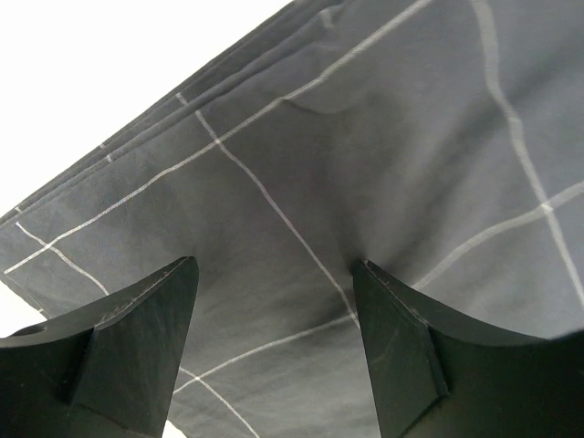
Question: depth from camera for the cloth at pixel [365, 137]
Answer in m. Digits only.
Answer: 0.123

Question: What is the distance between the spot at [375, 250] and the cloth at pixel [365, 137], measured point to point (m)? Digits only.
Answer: 0.046

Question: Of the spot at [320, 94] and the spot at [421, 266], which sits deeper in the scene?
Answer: spot at [421, 266]

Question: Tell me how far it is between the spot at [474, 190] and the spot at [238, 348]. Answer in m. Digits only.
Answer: 0.124

